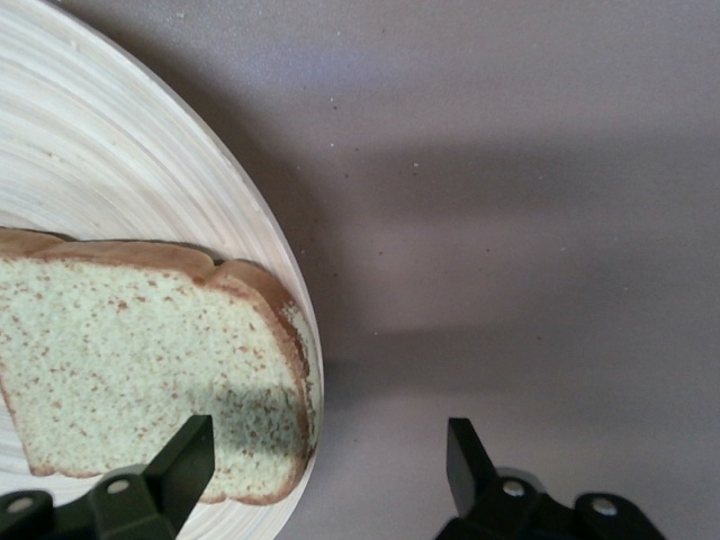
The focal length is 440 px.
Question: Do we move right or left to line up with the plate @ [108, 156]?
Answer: For the plate @ [108, 156], it's left.

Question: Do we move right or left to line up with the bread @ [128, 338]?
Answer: For the bread @ [128, 338], it's left.

